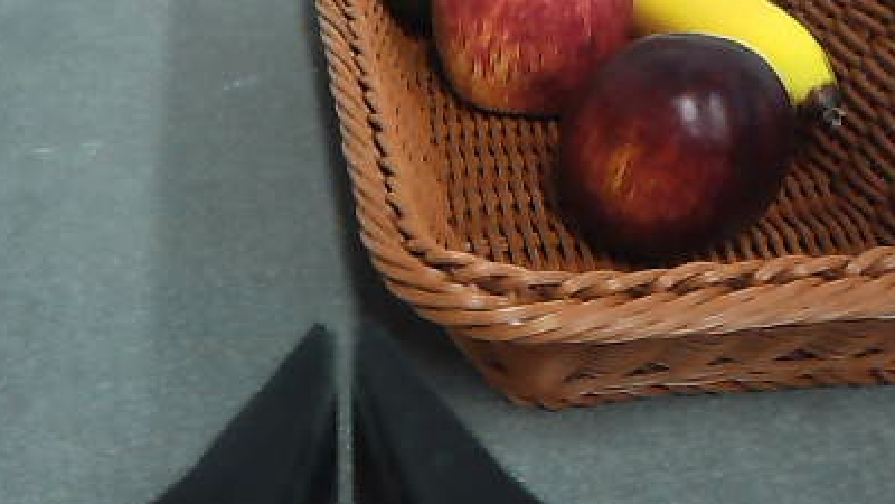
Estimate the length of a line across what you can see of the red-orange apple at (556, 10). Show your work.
Actual size ≈ 6.6 cm
Edge pixels: (432, 10), (629, 10)
Size in pixels = 629 - 432 = 197 px
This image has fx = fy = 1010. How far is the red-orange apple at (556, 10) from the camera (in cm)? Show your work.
Distance = focal length · actual size / size in pixels = 1010 · 6.6 / 197 = 33.8 cm
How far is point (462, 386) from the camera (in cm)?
27.3
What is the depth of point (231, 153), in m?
0.366
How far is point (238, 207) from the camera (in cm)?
34.0
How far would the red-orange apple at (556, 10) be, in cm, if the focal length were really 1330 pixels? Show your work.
Distance = focal length · actual size / size in pixels = 1330 · 6.6 / 197 = 44.6 cm
